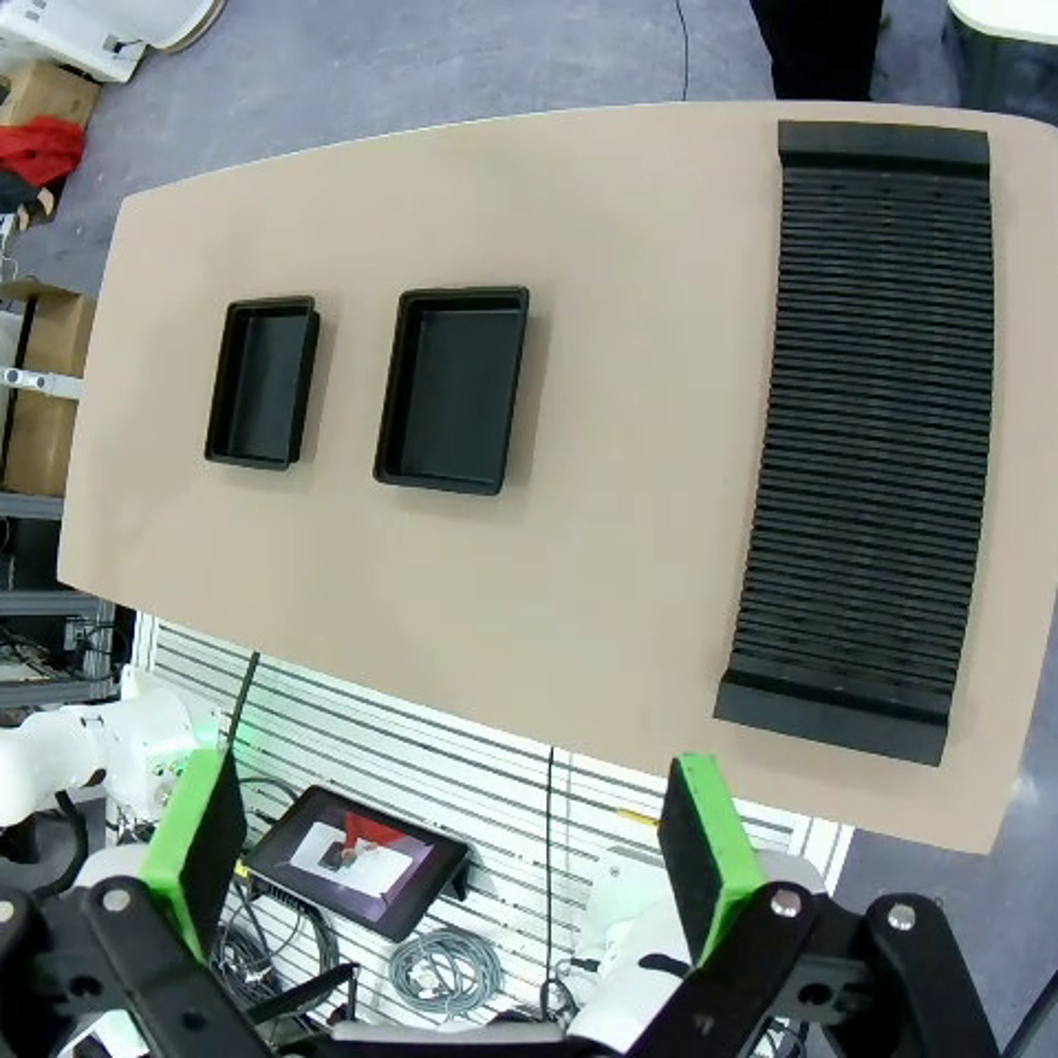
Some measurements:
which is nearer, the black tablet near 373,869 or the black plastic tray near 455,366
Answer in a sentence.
Of the black tablet near 373,869 and the black plastic tray near 455,366, the lower depth value goes to the black plastic tray.
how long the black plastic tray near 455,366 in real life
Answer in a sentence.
Judging from the image, the black plastic tray near 455,366 is about 19.0 cm long.
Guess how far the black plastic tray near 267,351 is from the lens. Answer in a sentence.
The distance between the lens and the black plastic tray near 267,351 is 87.6 cm.
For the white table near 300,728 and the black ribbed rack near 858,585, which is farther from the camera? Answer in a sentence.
Of the pair the white table near 300,728 and the black ribbed rack near 858,585, the one farther out is the white table.
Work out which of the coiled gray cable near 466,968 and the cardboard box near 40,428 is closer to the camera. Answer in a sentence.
Measured from the camera, the closer of the coiled gray cable near 466,968 and the cardboard box near 40,428 is the coiled gray cable.
